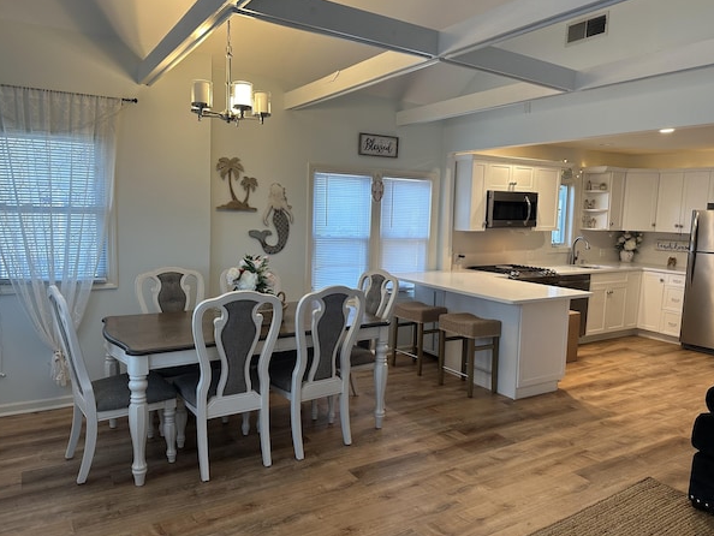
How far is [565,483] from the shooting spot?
3.04m

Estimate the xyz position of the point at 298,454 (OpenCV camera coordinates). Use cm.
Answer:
(-35, 113, 321)

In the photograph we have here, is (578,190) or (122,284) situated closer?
(122,284)

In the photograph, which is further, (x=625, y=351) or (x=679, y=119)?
(x=625, y=351)

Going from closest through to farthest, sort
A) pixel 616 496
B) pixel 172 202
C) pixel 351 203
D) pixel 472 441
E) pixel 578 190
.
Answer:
pixel 616 496 < pixel 472 441 < pixel 172 202 < pixel 351 203 < pixel 578 190

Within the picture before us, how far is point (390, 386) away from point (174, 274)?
2014 millimetres

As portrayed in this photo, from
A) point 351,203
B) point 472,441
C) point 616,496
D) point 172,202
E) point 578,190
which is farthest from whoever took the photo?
point 578,190

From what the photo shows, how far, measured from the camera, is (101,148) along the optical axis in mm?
3822

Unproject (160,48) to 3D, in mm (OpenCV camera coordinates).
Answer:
(-1256, -1401, 3364)

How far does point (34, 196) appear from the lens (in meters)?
3.63

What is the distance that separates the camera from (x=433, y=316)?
4.96 metres

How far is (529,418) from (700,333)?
3206mm

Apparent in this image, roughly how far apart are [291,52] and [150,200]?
5.57 ft

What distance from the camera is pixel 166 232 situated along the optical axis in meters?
4.20

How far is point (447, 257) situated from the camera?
19.5ft

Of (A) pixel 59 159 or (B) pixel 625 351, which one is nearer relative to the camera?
(A) pixel 59 159

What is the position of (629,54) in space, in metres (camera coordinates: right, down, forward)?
(2.11, -1.66, 4.14)

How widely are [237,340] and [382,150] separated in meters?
3.13

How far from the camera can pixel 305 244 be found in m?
5.07

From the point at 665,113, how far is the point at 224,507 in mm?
3887

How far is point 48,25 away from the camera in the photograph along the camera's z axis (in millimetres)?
3620

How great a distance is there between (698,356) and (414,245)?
3324 millimetres

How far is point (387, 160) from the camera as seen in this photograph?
5486 millimetres
